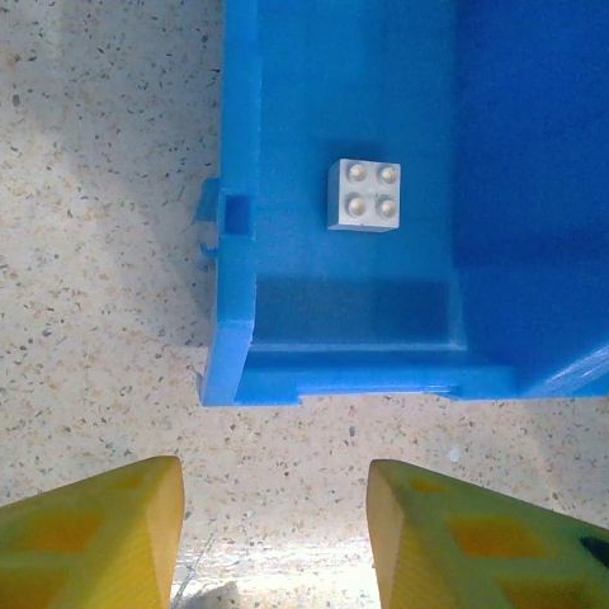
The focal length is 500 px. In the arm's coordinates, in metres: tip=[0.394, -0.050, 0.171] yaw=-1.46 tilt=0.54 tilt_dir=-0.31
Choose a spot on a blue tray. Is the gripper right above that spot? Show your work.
Blue tray: at (523, 279)
Going straight down, the gripper lands at: (216, 399)
Error right in the image ~ 0.135 m
Error up in the image ~ 0.047 m
Image right, in the arm's axes = (cos(yaw), sin(yaw)) = (cos(-1.46), sin(-1.46)) = (0.111, -0.994)
Image up, in the arm's axes = (-sin(yaw), cos(yaw)) = (0.994, 0.111)
Move = error right * image right + error up * image up = 0.135 * (0.111, -0.994) + 0.047 * (0.994, 0.111) = (0.062, -0.129) m
Target = tip + move = (0.394, -0.050) + (0.062, -0.129) = (0.456, -0.179) m
Distance to move = sqrt(0.062**2 + (-0.129)**2) = 0.143 m
Lined up (within 0.02 m)? 0.143 >= 0.02, so no
